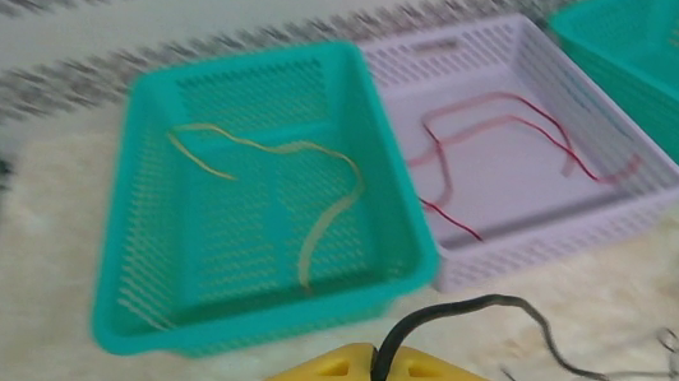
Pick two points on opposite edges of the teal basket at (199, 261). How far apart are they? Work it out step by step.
Physical span ≈ 25.8 cm
Edges: (108, 229), (403, 164)
Apparent span = sqrt((403 - 108)^2 + (229 - 164)^2) = 302 px
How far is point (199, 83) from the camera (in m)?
0.584
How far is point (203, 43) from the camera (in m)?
0.620
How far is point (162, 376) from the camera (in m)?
0.439
